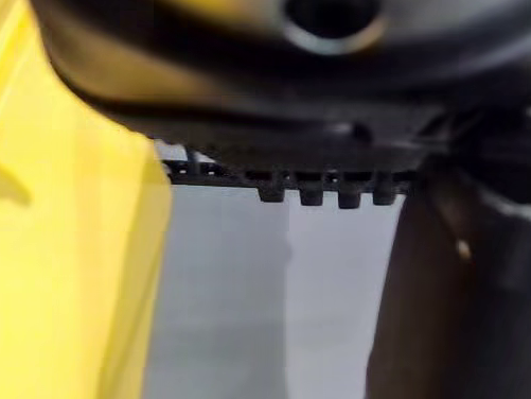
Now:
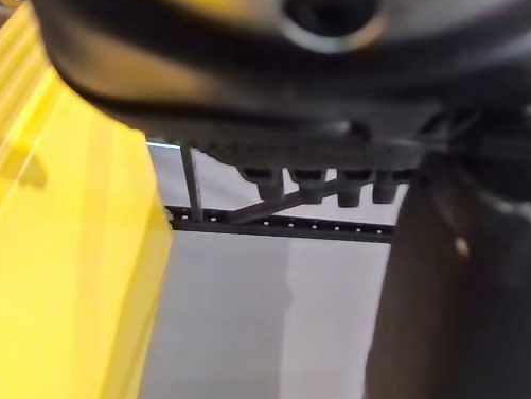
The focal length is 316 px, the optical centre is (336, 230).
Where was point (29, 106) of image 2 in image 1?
[10, 31]
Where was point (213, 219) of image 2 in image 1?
[211, 172]
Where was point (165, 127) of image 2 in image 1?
on the gripper
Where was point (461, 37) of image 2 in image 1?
on the gripper
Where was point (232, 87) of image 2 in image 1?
on the gripper
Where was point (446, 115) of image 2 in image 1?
on the gripper
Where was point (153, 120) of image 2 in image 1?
on the gripper
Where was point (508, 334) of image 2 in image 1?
on the gripper
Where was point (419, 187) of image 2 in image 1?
on the gripper
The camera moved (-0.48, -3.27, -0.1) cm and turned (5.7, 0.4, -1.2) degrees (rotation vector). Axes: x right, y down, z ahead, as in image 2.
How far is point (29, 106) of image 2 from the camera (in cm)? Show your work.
Match in image 1: (10, 31)
Lens distortion: too large to triangulate
Depth ≈ 22.8 cm
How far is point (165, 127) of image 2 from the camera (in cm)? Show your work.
Match in image 1: it moves with the camera, so can't triangulate
Depth ≈ 5.7 cm
